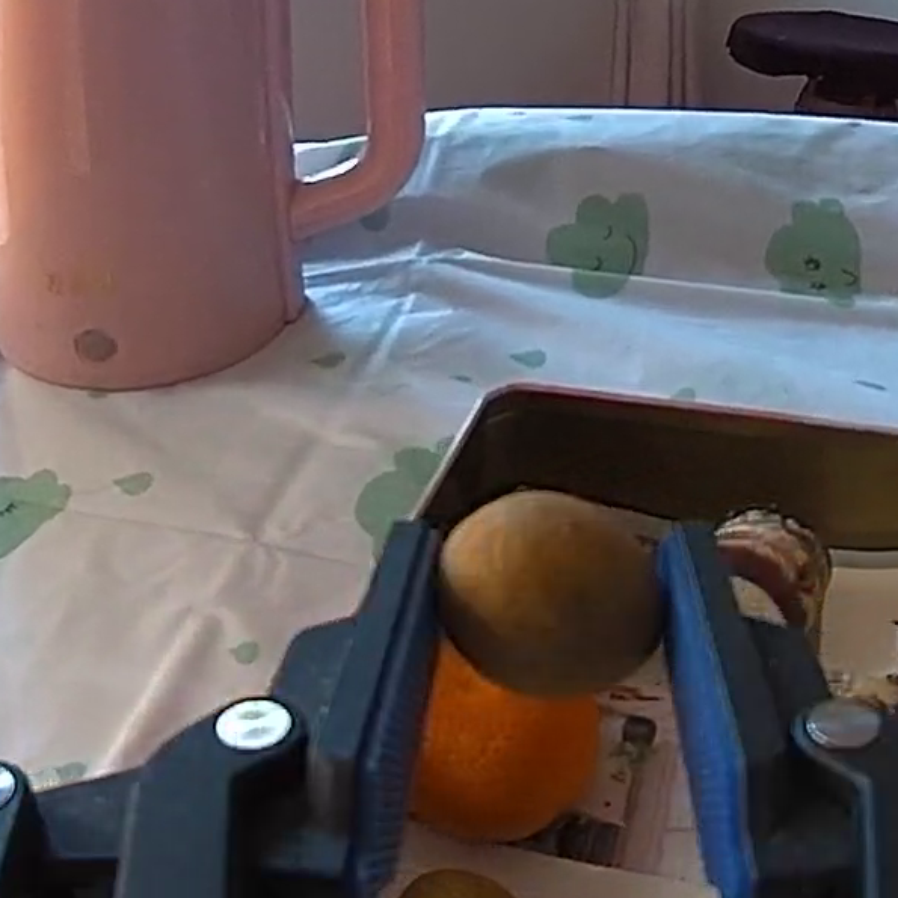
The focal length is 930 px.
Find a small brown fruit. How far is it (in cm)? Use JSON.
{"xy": [545, 589], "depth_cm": 10.4}
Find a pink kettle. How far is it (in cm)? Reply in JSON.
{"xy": [142, 207], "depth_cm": 31.1}
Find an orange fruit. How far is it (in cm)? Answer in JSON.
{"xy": [503, 759], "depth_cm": 15.8}
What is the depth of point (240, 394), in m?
0.327
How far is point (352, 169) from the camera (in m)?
0.368
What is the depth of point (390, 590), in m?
0.100
